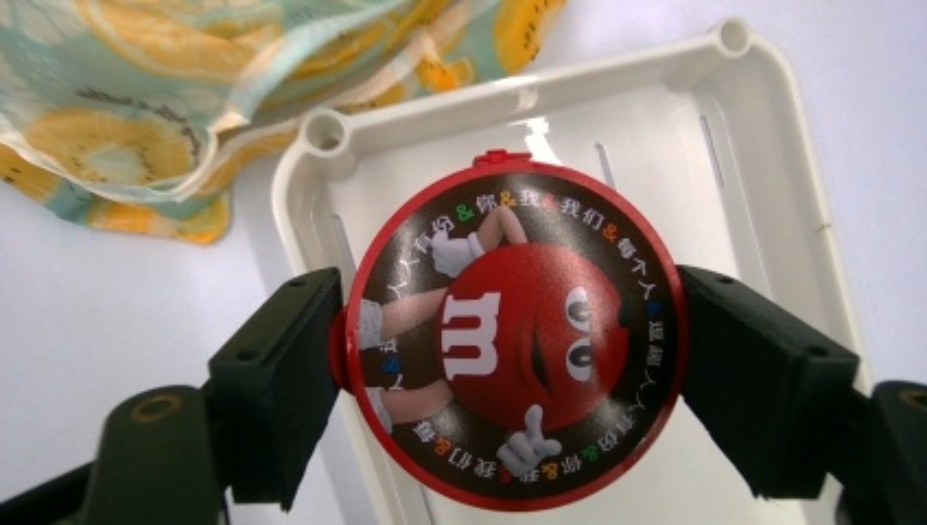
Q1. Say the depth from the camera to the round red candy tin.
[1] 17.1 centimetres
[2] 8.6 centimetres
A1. [2] 8.6 centimetres

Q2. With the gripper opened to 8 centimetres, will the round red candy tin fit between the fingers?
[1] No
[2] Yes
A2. [2] Yes

